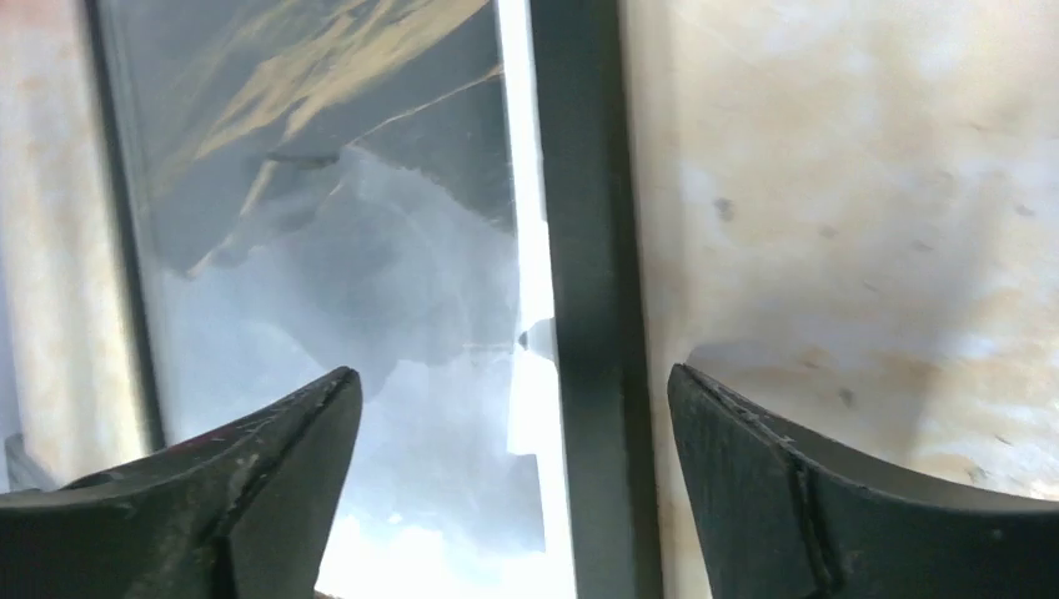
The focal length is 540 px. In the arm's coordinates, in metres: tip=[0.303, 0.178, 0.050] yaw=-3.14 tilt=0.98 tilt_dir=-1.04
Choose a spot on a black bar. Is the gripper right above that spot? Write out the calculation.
Black bar: pixel (601, 343)
Where the gripper would land: (569, 363)
Offset right in the image ~ 0.012 m
Offset up in the image ~ 0.007 m
Image right, in the arm's axes = (cos(yaw), sin(yaw)) = (cos(-3.14), sin(-3.14)) = (-1.000, -0.002)
Image up, in the arm's axes = (-sin(yaw), cos(yaw)) = (0.002, -1.000)
Move = offset right * image right + offset up * image up = 0.012 * (-1.000, -0.002) + 0.007 * (0.002, -1.000) = (-0.012, -0.007) m
Target = tip + move = (0.303, 0.178) + (-0.012, -0.007) = (0.291, 0.171) m
Length of the move = sqrt((-0.012)**2 + (-0.007)**2) = 0.014 m
Lined up (within 0.02 m)? 0.014 < 0.02, so yes
